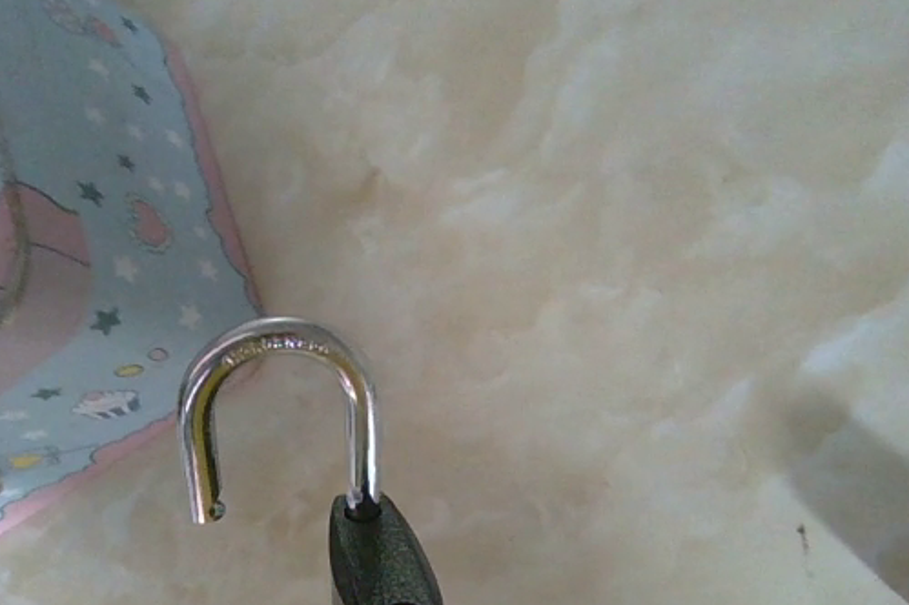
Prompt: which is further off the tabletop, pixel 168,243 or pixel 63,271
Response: Pixel 63,271

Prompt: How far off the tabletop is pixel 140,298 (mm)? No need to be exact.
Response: 45 mm

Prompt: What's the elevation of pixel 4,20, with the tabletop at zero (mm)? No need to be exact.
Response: 68 mm

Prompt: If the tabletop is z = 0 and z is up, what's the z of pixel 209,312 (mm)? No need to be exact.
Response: 23 mm

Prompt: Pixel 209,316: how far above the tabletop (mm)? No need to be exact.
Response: 23 mm

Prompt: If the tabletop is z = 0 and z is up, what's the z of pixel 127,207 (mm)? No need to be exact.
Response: 44 mm

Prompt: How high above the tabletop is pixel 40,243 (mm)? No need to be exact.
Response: 70 mm

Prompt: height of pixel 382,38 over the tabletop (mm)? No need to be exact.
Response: 0 mm

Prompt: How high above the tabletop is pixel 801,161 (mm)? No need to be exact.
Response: 0 mm

